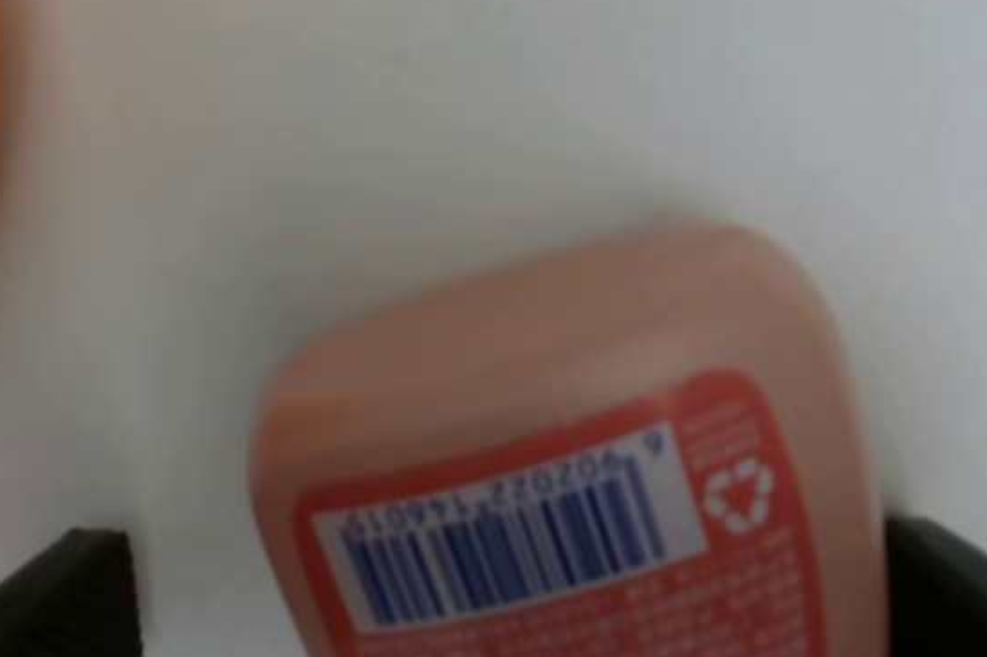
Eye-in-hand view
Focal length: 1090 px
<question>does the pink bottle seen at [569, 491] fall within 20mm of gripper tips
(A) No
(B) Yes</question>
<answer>(A)</answer>
